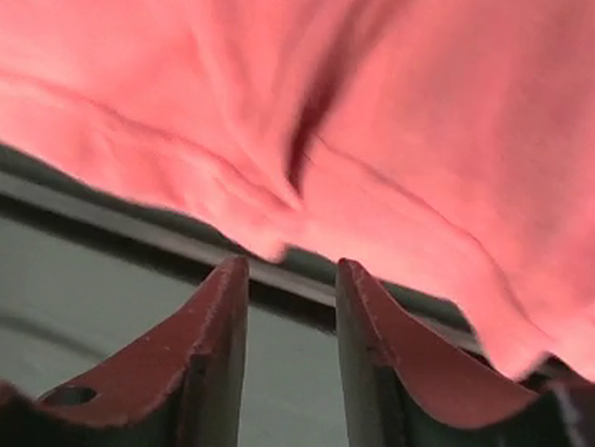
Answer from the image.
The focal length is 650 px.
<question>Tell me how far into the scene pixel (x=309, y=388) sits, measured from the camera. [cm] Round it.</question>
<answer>approximately 23 cm</answer>
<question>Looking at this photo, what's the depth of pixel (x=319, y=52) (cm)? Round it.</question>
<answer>approximately 15 cm</answer>
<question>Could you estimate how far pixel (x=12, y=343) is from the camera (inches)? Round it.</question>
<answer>approximately 10 in</answer>
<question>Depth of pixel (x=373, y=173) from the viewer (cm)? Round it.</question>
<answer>approximately 17 cm</answer>
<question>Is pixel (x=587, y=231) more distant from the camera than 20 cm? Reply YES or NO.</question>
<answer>NO</answer>
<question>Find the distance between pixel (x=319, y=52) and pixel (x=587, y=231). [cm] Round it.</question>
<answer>approximately 8 cm</answer>
